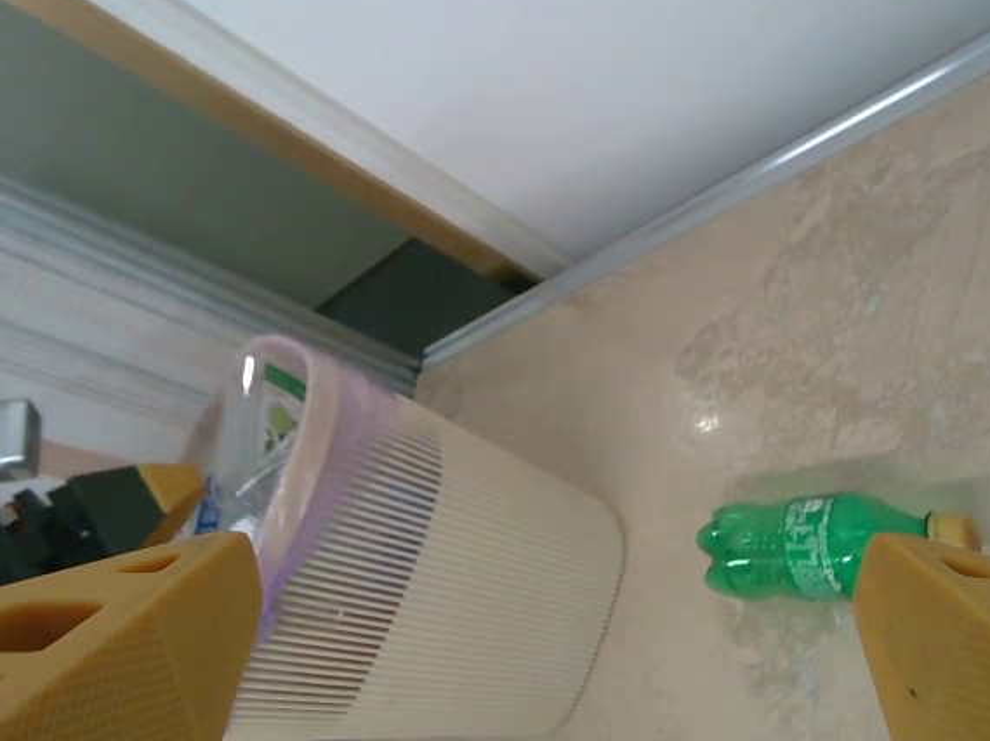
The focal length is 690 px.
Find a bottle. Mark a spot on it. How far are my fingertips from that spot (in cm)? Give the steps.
Where the fingertips would meet: pixel (556, 566), depth ≈ 9.4 cm
Bottle: pixel (801, 545), depth ≈ 39.7 cm
Ahead = object depth - fingertip depth = 39.7 - 9.4 = 30.3 cm
Right of the fingertips ≈ 14.5 cm
Down from the fingertips ≈ 9.8 cm
Total distance = sqrt(ahead^2 + right^2 + down^2) = sqrt(30.3^2 + 14.5^2 + 9.8^2) = 35.0 cm
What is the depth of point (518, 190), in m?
0.80
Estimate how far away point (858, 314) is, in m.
0.50
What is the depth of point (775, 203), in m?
0.61
